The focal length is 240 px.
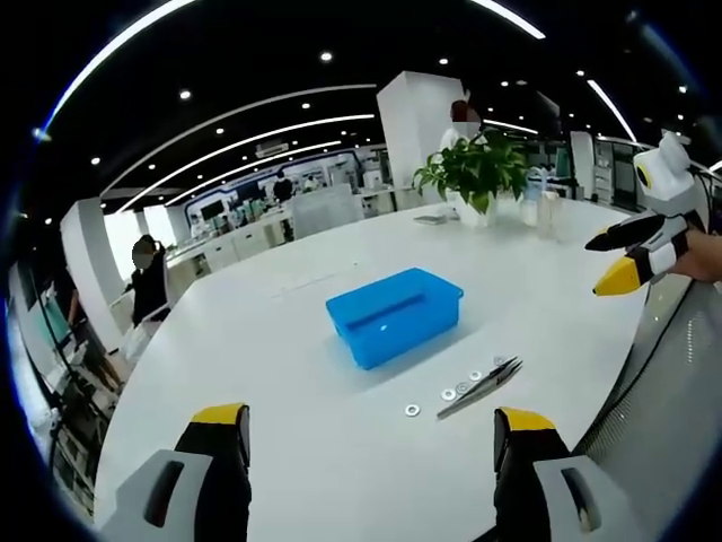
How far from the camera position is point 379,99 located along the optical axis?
288.3 centimetres

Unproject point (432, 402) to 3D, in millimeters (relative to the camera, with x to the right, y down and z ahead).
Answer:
(63, 118, 230)

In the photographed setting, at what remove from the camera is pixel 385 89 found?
263.2 centimetres

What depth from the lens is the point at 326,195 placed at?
1632mm

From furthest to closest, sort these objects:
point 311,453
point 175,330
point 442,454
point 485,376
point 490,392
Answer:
point 175,330, point 485,376, point 490,392, point 311,453, point 442,454

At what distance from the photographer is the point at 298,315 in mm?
446

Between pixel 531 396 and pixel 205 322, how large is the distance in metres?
0.678

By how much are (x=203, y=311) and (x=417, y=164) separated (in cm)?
306.1

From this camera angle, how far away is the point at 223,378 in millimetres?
312

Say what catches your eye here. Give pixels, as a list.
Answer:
- empty-looking container (395, 314)

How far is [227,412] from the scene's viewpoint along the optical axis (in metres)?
0.080

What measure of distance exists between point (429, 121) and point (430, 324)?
318.5cm

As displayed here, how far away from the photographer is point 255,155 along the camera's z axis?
4228mm

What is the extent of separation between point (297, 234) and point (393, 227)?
907 mm

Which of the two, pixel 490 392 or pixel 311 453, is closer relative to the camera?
pixel 311 453

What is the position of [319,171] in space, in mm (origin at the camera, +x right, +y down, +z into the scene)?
(-1209, -2704, 4738)

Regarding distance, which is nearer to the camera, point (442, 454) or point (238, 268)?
point (442, 454)

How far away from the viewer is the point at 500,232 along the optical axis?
26.26 inches
